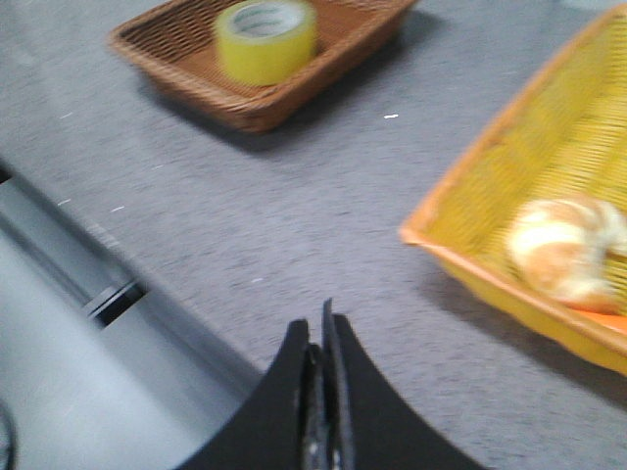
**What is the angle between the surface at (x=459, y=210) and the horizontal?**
61°

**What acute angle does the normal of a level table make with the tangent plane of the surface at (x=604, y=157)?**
88°

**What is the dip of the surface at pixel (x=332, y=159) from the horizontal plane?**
0°

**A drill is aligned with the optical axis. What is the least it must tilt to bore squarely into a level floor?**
41°

